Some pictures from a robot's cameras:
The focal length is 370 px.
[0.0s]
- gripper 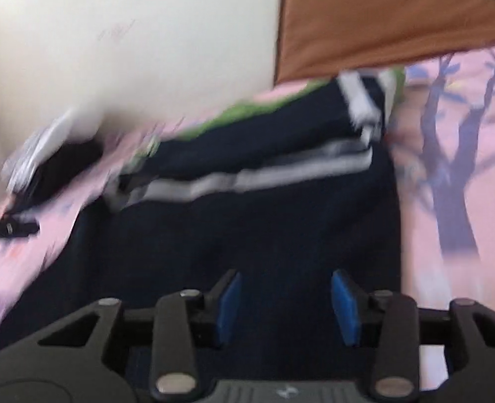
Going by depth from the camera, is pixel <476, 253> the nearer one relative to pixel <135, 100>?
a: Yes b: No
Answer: a
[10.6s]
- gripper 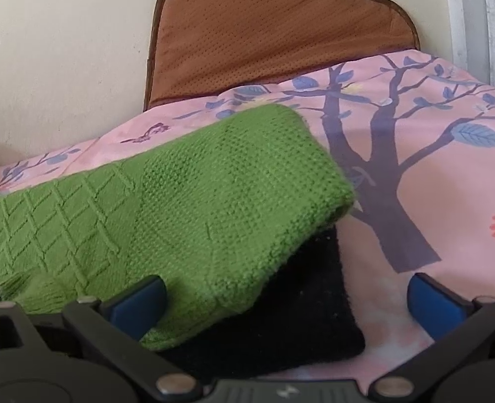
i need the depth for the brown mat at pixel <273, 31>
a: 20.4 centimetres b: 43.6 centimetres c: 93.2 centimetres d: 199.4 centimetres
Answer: b
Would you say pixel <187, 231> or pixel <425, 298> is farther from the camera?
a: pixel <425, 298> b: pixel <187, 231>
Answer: b
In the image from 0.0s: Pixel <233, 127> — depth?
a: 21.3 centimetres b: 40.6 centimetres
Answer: b
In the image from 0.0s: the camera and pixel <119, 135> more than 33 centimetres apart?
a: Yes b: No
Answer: a
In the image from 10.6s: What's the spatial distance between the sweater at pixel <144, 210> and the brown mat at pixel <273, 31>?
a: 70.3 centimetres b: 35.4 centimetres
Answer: b
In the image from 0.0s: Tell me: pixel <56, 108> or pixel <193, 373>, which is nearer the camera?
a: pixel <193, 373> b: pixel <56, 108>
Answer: a
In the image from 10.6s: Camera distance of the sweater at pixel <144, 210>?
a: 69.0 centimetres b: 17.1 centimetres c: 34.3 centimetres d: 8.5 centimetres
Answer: b
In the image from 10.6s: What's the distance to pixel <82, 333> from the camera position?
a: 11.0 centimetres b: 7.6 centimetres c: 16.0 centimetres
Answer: b
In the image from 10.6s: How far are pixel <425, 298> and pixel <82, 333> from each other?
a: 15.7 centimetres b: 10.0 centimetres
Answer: b
